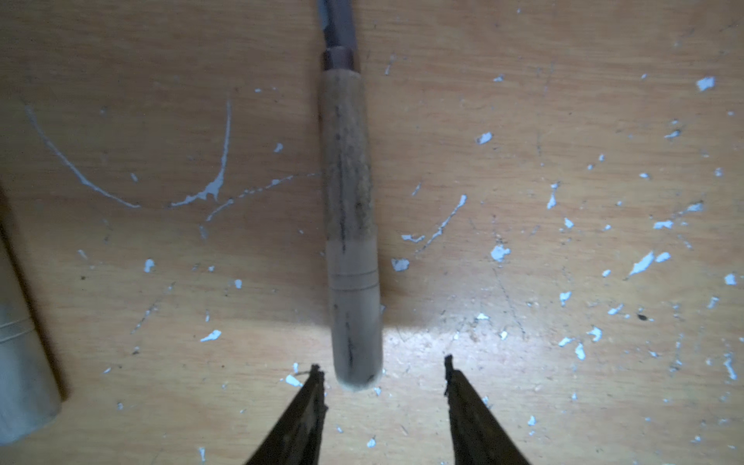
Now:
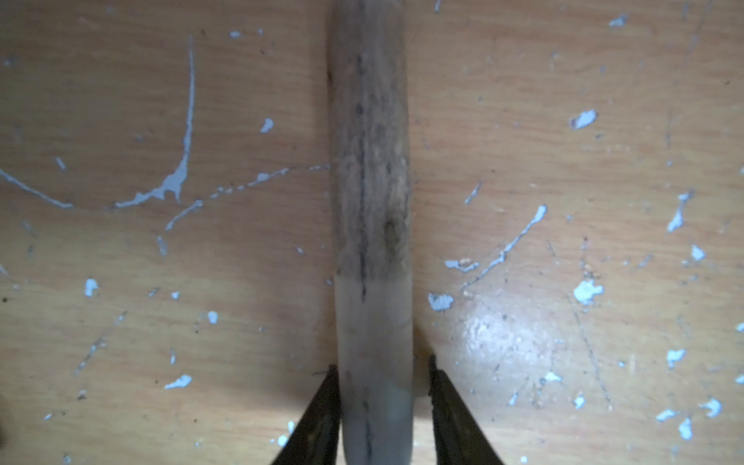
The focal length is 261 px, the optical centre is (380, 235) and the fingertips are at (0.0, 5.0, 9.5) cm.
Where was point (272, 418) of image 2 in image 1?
[282, 361]
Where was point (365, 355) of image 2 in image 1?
[346, 290]
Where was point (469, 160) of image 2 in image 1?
[412, 166]
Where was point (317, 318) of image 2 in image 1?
[314, 280]
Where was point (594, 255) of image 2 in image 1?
[501, 227]
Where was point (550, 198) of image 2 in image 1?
[468, 189]
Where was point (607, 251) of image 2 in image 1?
[509, 224]
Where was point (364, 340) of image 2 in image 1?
[345, 280]
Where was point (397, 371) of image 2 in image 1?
[368, 301]
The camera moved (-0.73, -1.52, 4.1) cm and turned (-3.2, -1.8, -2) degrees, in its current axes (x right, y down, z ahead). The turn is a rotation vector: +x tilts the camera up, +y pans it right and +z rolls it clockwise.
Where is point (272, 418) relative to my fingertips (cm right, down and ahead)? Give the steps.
In image 1: (282, 361)
Lens distortion: small
Without the rotation = (282, 361) rotated by (3.2, 1.8, 2) degrees = (290, 339)
Parallax in y = 339 − 418 = -79 px
Pixels from centre = 339 − 235 = 104 px
Depth = (focal length × move down − pixels from centre × move ahead) ÷ parallax = (261 × (-1.52) − 104 × 4.1) ÷ (-79) = (-396.72 − 426.4) ÷ (-79) = -823.12 ÷ (-79) = 10.4 cm
Right of the camera ≈ -4.3 cm
Down from the camera ≈ 6.8 cm
Offset = (right, down, depth) − fingertips = (-4.3, 6.8, 10.4) − (0.0, 5.0, 9.5) = (-4.3, 1.8, 0.9) cm
Between the fingers? no
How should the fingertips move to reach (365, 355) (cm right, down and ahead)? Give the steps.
In image 1: (346, 290)
Lens distortion: small
Without the rotation = (346, 290) rotated by (3.2, 1.8, 2) degrees = (353, 274)
Parallax in y = 274 − 355 = -81 px
Pixels from centre = 274 − 235 = 39 px
Depth = (focal length × move down − pixels from centre × move ahead) ÷ parallax = (261 × (-1.52) − 39 × 4.1) ÷ (-81) = (-396.72 − 159.9) ÷ (-81) = -556.62 ÷ (-81) = 6.9 cm
Right of the camera ≈ -0.4 cm
Down from the camera ≈ 3.0 cm
Offset = (right, down, depth) − fingertips = (-0.4, 3.0, 6.9) − (0.0, 5.0, 9.5) = (-0.4, -2.0, -2.6) cm
Between the fingers? no
